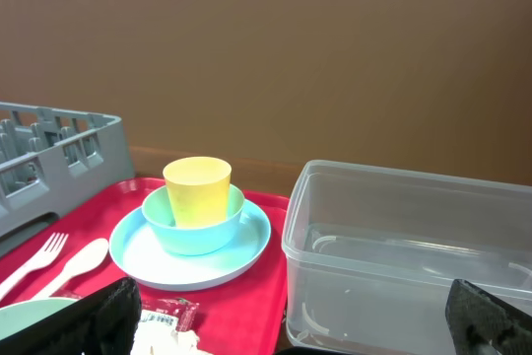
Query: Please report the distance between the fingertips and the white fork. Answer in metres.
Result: 0.375 meters
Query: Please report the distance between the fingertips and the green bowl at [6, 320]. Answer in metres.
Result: 0.265 meters
